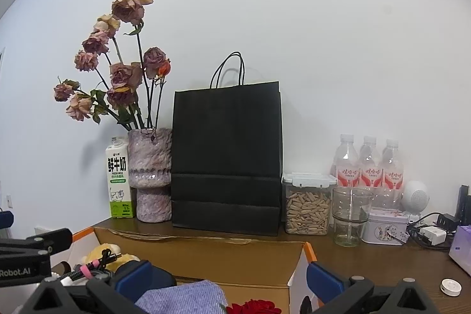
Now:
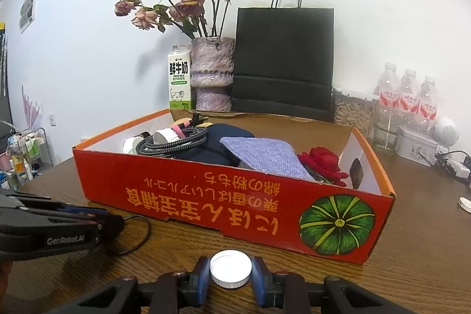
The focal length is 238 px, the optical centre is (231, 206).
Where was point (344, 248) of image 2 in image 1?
out of view
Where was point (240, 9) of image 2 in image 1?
[176, 93]
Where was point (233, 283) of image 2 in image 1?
out of view
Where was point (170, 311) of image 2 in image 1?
on the gripper
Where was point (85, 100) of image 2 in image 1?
[37, 187]
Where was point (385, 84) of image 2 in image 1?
[343, 162]
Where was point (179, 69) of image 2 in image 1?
[117, 166]
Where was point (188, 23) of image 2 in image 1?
[125, 112]
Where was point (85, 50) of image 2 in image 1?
[37, 132]
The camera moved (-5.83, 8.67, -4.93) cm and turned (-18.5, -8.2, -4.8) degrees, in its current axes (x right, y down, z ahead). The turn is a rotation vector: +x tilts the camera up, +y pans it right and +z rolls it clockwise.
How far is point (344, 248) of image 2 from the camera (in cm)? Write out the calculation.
Match in image 1: out of view, so can't triangulate
Depth by eye ~ 17.8 cm
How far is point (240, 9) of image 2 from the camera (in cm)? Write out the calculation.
Match in image 1: (176, 93)
Lens distortion: too large to triangulate
Depth by eye ~ 46.0 cm
